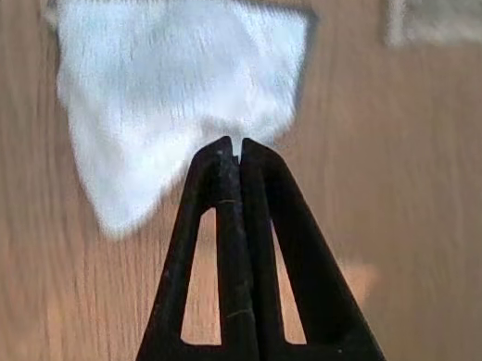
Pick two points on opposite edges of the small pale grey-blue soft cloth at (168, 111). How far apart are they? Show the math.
True span ≈ 14.3 cm
Opposite edges: (66, 110), (294, 114)
Span in pixels = √((294 − 66)² + (114 − 110)²) = 228 px
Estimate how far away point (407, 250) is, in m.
0.441
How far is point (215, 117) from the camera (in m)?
0.327
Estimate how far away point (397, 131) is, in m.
0.403
